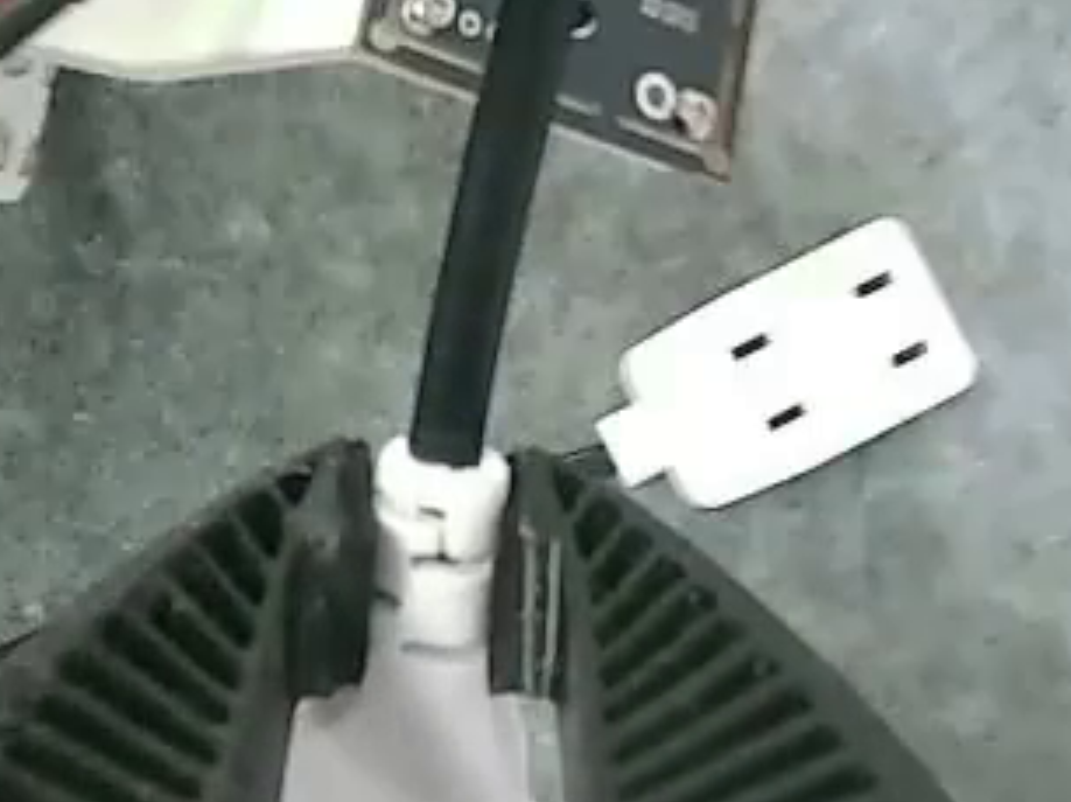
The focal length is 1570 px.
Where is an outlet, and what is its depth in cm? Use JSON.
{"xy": [799, 365], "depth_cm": 24.6}
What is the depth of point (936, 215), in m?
0.277
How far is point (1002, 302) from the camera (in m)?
0.276
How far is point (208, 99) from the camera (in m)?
0.255
